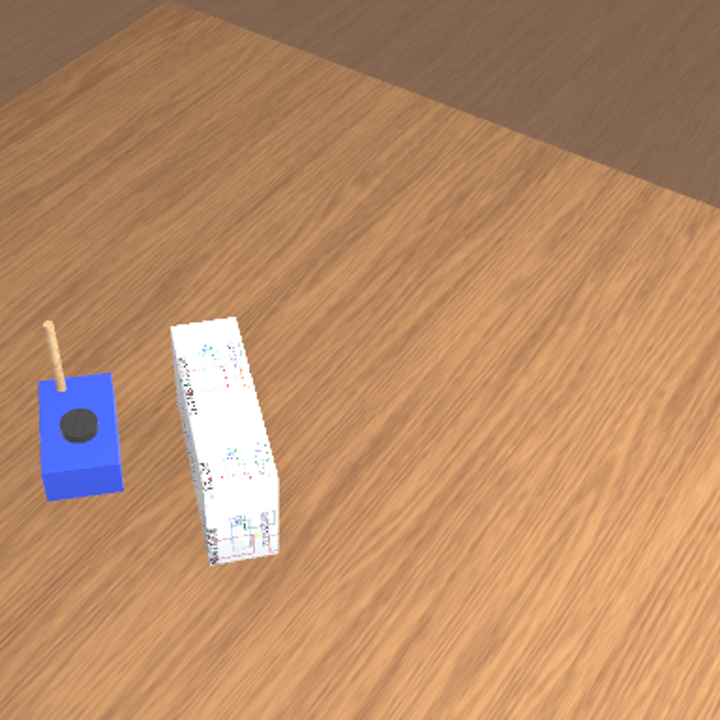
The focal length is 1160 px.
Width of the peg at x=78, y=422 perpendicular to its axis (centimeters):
2.4
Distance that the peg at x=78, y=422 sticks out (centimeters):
0.6
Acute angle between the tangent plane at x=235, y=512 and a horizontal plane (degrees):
90
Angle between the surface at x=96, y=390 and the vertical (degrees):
90
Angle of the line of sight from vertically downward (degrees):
44
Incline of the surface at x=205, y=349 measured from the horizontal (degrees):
0
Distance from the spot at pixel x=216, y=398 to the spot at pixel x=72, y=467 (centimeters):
10.2
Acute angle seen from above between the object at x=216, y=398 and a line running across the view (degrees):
75
